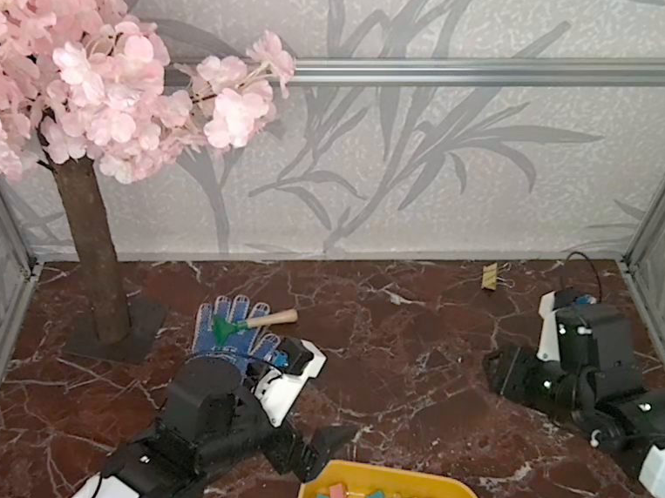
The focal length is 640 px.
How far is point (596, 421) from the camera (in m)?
0.581
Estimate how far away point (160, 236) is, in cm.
124.4
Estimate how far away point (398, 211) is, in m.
1.204
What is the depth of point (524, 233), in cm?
124.6
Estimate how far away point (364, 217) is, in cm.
120.9
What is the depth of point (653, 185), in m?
1.157
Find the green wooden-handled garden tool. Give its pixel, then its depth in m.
(224, 328), 1.120 m
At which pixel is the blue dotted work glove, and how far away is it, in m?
(252, 339), 1.111 m
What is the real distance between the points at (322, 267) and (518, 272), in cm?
36.9
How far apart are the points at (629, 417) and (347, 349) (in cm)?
57.7
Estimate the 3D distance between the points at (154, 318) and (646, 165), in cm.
90.6
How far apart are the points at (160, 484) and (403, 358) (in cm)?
59.2
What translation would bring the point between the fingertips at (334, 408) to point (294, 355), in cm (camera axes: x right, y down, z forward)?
-4.7, -7.2, -11.4
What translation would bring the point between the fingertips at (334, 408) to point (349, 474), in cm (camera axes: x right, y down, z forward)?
2.6, 10.9, 11.5
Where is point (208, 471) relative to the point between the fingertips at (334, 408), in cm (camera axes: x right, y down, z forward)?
-13.4, 4.6, -11.9
